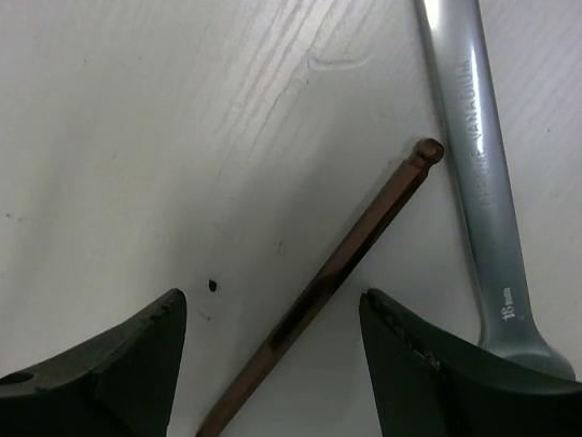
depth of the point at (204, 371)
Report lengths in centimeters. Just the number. 16.3
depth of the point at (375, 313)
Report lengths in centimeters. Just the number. 12.7
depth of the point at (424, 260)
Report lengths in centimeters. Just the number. 14.3
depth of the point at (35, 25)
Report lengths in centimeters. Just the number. 13.1
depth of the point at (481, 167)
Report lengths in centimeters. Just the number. 12.9
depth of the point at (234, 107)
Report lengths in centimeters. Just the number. 13.4
